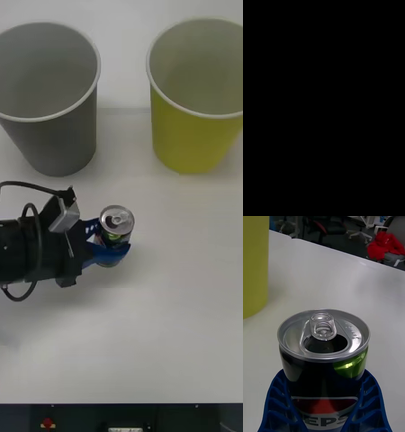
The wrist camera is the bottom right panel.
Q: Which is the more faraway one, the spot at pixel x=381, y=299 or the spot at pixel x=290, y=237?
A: the spot at pixel x=290, y=237
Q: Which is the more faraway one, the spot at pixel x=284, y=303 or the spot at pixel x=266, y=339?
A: the spot at pixel x=284, y=303
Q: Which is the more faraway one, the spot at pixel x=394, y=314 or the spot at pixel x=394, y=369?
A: the spot at pixel x=394, y=314
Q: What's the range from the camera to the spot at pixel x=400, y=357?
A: 12.1 inches
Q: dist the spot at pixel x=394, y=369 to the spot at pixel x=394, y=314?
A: 7.0 inches
